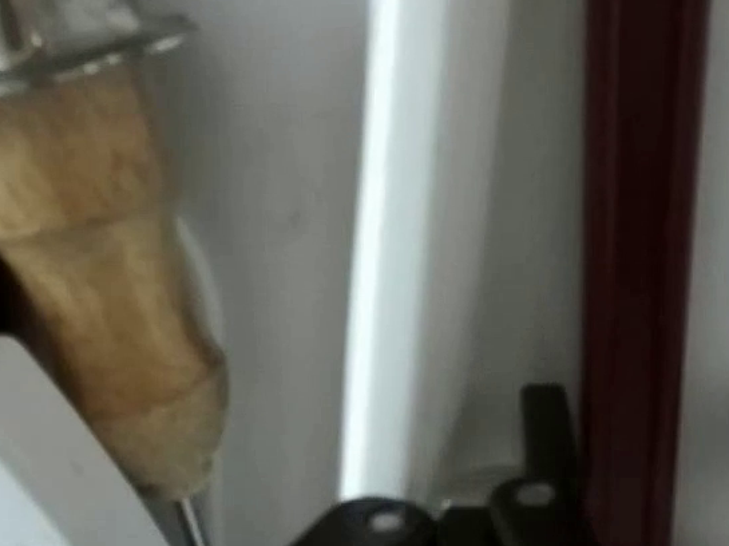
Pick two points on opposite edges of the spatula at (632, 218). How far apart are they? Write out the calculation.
True span ≈ 1.7 cm
Edges: (584, 215), (693, 223)
Apparent span = sqrt((693 - 584)^2 + (223 - 215)^2) = 109 px
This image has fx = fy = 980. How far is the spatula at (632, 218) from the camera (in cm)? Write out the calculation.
Distance from the camera = focal length * true span / apparent span = 980 * 1.7 / 109 = 15.3 cm
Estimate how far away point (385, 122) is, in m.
0.12
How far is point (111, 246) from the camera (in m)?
0.14
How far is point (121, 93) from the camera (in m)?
0.13
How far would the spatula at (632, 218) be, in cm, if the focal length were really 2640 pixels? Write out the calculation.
Distance from the camera = focal length * true span / apparent span = 2640 * 1.7 / 109 = 41.2 cm
